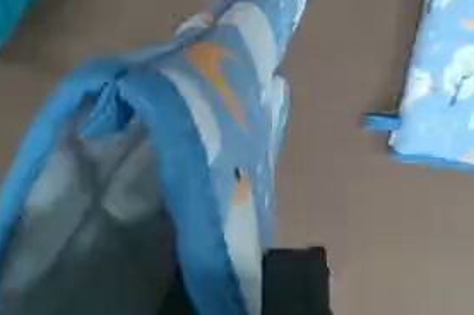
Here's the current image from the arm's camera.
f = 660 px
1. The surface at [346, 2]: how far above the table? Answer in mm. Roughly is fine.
Roughly 0 millimetres
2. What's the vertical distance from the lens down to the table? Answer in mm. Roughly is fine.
Roughly 487 millimetres
